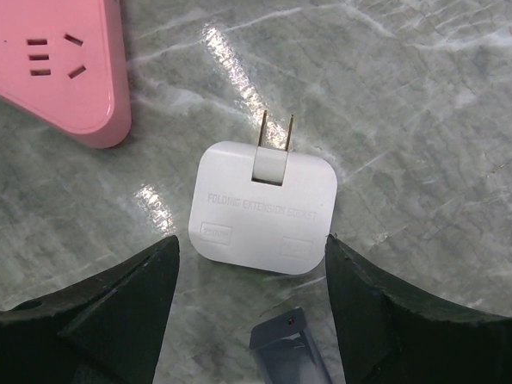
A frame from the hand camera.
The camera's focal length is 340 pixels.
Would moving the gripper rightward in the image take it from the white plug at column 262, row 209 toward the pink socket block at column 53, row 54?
no
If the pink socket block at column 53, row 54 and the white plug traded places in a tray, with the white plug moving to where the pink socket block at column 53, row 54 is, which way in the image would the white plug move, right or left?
left
